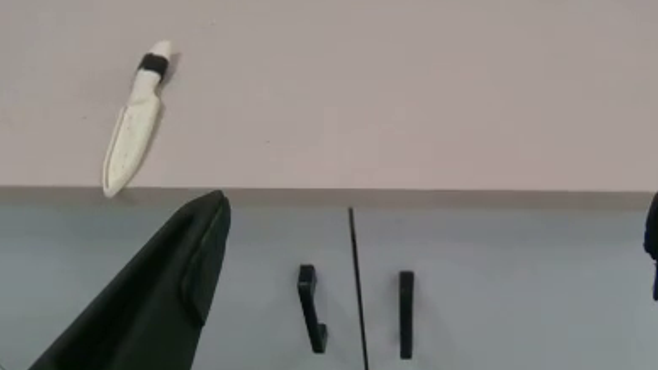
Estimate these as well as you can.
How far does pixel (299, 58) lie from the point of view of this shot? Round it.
Pixel (299, 58) sits about 50 centimeters away.
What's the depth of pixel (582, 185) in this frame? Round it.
That's 36 centimeters.
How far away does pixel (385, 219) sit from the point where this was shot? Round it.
Somewhere near 40 centimeters.
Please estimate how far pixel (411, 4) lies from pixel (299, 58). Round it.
Just about 15 centimeters.
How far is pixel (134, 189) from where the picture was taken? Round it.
Its depth is about 39 centimeters.
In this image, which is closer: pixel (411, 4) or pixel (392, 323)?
pixel (392, 323)
